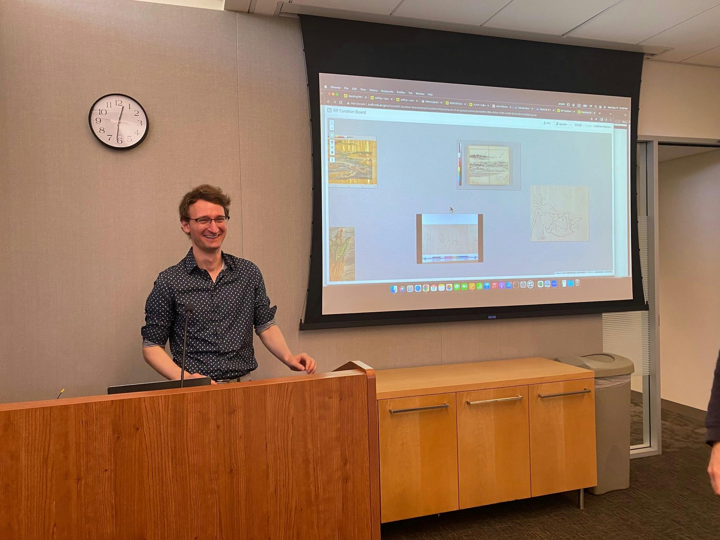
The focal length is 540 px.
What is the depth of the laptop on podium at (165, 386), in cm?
148.3
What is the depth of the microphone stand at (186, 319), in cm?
144.0
